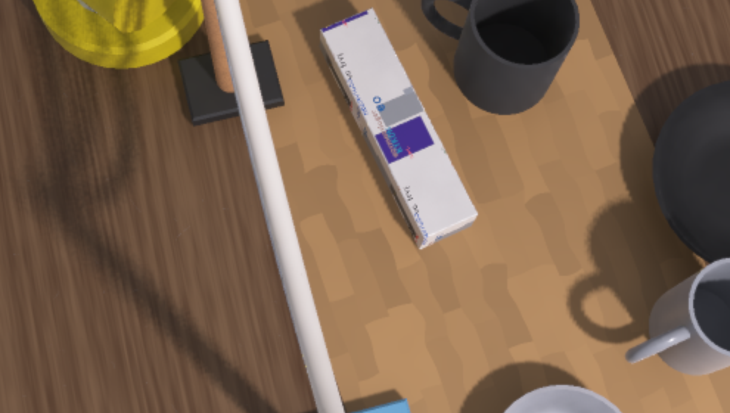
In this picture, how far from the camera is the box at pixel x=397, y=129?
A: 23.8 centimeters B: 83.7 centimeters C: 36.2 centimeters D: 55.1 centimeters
B: 83.7 centimeters

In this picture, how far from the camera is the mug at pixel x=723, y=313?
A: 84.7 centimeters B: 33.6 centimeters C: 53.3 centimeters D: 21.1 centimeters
A: 84.7 centimeters

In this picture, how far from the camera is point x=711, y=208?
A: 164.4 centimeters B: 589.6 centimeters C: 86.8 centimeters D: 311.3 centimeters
C: 86.8 centimeters

